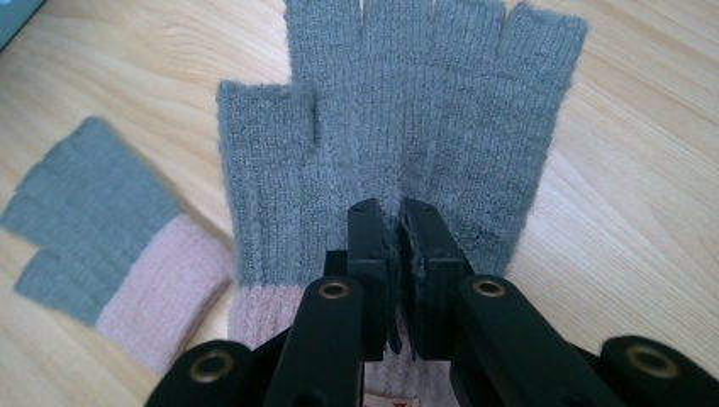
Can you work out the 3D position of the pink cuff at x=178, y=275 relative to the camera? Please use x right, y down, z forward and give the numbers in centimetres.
(-10.5, 4.1, 21.4)
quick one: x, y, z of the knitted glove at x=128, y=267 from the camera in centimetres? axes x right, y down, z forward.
(-13.6, 3.7, 21.6)
